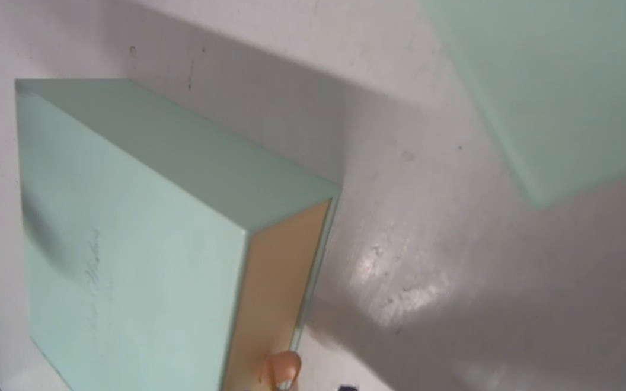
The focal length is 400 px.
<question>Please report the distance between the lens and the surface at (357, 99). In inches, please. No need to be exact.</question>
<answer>Somewhere near 3 inches.</answer>
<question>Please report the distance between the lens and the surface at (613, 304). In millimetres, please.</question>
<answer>Estimated at 77 millimetres.</answer>
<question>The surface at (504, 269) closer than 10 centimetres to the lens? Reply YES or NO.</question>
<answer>YES.</answer>
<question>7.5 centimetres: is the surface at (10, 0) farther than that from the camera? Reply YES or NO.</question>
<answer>YES.</answer>
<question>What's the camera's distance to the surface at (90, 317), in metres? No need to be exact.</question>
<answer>Roughly 0.12 metres from the viewpoint.</answer>
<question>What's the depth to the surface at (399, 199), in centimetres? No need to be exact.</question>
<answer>The depth is 9 centimetres.</answer>
